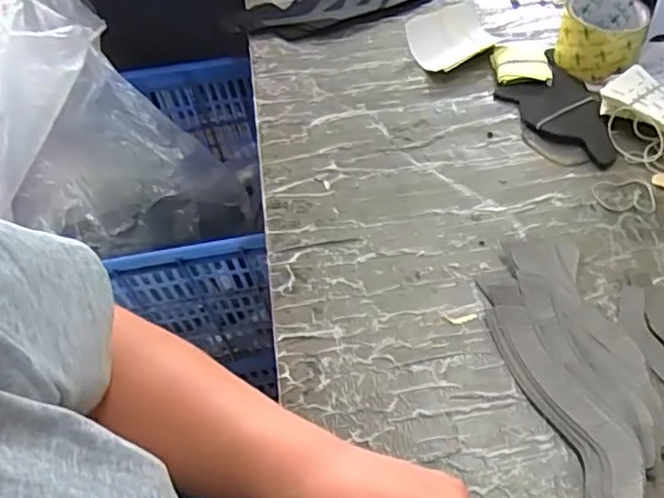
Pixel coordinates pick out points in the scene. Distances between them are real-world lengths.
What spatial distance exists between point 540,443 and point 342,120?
37.8 cm

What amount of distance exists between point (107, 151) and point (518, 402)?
779 millimetres

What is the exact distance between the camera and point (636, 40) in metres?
0.59

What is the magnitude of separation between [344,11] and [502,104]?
0.25 metres

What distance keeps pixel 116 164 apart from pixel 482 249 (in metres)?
0.66

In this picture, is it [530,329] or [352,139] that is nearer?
[530,329]

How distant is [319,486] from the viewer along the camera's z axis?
12.37 inches

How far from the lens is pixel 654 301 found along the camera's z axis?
443 mm

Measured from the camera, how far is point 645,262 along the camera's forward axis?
1.567 ft

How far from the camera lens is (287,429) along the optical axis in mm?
349

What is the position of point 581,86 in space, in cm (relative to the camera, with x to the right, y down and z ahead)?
(26.6, -17.3, 61.7)

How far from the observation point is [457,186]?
55.6 centimetres

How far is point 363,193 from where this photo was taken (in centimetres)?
56.6

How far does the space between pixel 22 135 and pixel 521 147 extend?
0.68 m

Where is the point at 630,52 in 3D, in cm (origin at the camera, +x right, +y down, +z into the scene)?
(30.8, -20.2, 59.3)

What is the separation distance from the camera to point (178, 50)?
105.0 cm

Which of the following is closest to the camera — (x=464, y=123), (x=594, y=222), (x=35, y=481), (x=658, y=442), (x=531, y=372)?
(x=35, y=481)

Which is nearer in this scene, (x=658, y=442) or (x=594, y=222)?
(x=658, y=442)

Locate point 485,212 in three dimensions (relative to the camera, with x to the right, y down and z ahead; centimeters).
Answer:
(14.1, -3.3, 53.6)

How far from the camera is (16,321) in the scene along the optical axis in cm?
28.6

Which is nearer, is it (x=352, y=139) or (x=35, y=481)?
(x=35, y=481)

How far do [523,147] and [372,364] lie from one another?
27.8cm

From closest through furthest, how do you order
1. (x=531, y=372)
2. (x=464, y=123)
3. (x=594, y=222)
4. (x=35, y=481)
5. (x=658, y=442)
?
(x=35, y=481), (x=658, y=442), (x=531, y=372), (x=594, y=222), (x=464, y=123)
